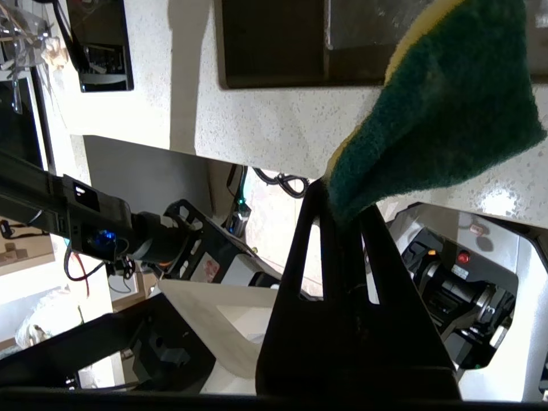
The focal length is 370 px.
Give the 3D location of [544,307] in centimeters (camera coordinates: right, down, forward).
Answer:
(63.1, 23.7, 80.0)

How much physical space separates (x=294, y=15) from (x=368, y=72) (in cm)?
15.5

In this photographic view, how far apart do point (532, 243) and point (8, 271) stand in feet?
11.41

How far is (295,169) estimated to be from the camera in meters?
0.44

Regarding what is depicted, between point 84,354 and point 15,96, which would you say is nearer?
point 84,354

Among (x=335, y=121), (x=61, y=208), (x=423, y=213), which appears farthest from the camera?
(x=423, y=213)

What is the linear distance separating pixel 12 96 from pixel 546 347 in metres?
1.64

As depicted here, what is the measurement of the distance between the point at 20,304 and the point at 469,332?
10.771 feet

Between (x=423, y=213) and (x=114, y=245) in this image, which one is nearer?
(x=114, y=245)

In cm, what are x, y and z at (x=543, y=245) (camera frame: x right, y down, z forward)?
(62.4, 9.3, 79.6)

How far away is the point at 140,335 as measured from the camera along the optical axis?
0.32 meters

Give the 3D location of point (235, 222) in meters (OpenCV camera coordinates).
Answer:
(-0.214, 0.094, 2.092)

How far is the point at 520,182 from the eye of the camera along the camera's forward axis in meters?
0.26

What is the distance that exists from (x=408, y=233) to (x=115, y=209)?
78.5cm

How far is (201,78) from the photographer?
1.806 ft

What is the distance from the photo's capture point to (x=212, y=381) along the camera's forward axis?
0.28m

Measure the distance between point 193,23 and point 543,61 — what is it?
1.496 ft

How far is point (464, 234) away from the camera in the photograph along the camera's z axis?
90.1cm

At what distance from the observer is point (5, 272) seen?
298.7 centimetres

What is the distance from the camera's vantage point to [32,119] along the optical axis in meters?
1.24

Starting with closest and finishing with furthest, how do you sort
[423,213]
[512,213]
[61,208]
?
[512,213]
[61,208]
[423,213]

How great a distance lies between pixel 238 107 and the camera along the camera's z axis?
0.49 meters

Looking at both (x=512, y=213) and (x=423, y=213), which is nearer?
(x=512, y=213)
